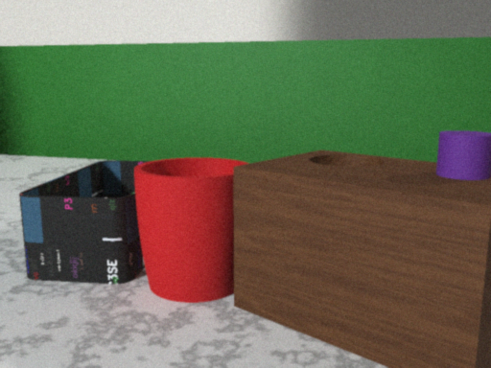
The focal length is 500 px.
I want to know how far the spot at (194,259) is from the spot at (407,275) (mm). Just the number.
111

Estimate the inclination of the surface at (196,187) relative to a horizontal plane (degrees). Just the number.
90

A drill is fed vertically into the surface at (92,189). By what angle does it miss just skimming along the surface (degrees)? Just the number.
0

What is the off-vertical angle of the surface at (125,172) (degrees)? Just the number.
0

